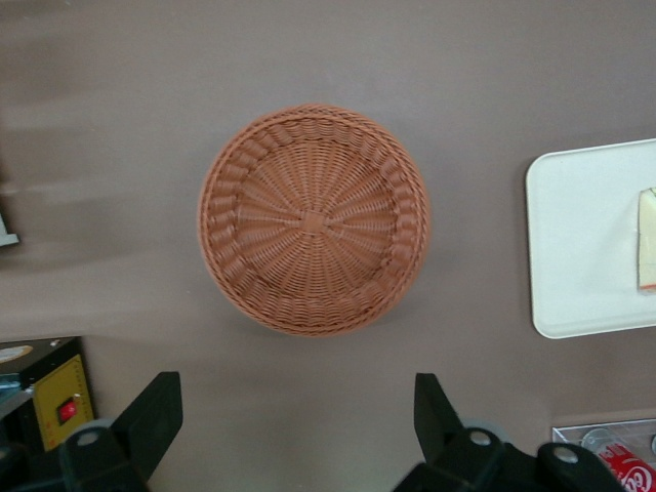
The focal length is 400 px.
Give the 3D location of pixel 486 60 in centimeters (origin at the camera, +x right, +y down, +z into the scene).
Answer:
(20.5, -25.1, 52.0)

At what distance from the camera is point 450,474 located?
8.6cm

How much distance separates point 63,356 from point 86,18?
0.45 m

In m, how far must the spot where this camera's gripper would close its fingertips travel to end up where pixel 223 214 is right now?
0.40

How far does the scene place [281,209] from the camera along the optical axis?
0.54 metres

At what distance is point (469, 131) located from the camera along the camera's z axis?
535mm

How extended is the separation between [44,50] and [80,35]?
5.2 centimetres

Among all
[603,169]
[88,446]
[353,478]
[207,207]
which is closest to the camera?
[88,446]

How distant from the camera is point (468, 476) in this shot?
0.286 feet

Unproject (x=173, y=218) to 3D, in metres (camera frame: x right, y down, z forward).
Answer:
(-0.220, -0.046, 0.555)

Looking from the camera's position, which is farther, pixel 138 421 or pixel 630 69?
pixel 630 69

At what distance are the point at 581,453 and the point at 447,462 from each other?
33 millimetres

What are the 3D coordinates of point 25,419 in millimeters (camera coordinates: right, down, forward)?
(-363, 200, 470)

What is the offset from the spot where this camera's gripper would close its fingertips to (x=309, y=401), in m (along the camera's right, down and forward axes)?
(-0.021, 0.174, 0.437)

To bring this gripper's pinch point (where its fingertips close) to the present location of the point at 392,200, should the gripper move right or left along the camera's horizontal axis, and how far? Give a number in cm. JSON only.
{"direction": "right", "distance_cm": 9.5}

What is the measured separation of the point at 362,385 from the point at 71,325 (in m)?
0.44

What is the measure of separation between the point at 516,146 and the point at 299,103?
298 millimetres

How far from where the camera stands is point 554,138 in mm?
536

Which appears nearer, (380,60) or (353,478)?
(380,60)

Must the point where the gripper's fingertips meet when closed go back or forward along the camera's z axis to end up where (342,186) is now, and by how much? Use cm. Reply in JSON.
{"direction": "forward", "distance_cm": 36.9}

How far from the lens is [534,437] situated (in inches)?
24.00

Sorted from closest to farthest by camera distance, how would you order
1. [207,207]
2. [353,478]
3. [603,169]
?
[207,207] → [603,169] → [353,478]

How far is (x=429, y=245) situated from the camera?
0.56m

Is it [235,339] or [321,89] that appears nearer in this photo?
[321,89]

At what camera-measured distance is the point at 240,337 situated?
58.4 cm

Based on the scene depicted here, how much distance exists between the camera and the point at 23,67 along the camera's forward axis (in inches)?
20.52

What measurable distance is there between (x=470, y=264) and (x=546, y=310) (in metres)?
0.13
